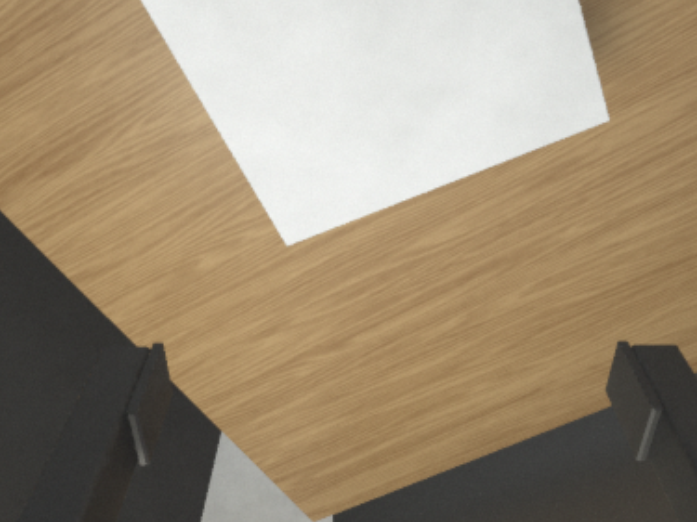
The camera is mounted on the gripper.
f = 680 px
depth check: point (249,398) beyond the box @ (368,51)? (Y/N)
Y
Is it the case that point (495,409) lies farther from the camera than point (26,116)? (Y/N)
Y
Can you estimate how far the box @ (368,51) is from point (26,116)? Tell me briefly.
The estimated distance from the box @ (368,51) to point (26,116) is 26.6 cm.
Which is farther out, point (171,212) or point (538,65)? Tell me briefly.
Between point (538,65) and point (171,212), the one that lies farther from the camera is point (171,212).
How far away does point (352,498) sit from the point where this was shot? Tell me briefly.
From the viewpoint of this photo, point (352,498) is 71.8 cm away.
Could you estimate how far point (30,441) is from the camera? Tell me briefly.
Seen from the camera, point (30,441) lies at a depth of 69.3 cm.
